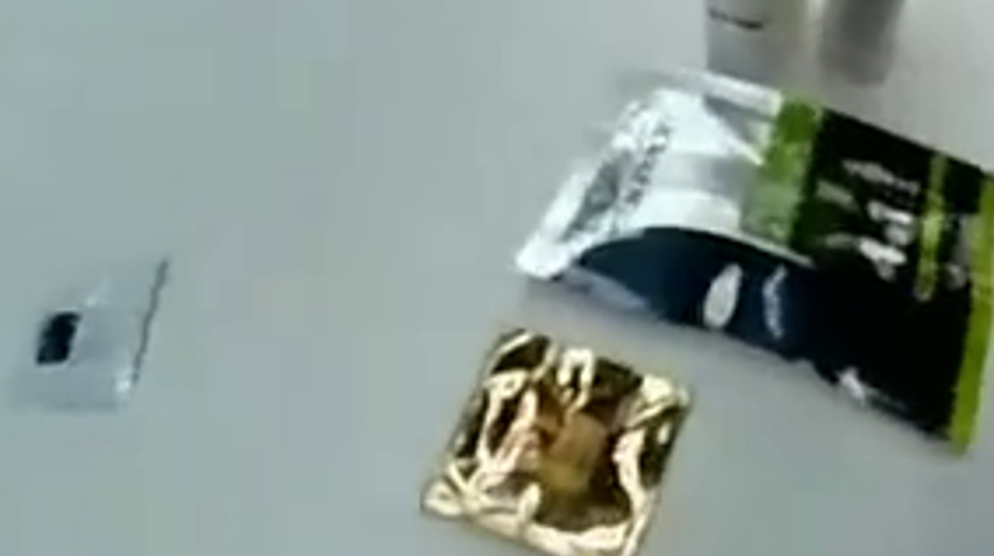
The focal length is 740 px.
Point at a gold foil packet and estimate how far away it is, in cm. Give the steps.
Pixel: (554, 463)
Endpoints: (465, 414), (658, 487)
Size in pixels = √((658 - 465)² + (487 - 414)²) = 206 px
True size ≈ 6.1 cm
Distance from the camera = focal length × true size / size in pixels = 740 × 6.1 / 206 = 21.9 cm
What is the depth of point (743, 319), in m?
0.216
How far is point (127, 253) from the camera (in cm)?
28.5
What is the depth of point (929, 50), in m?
0.257
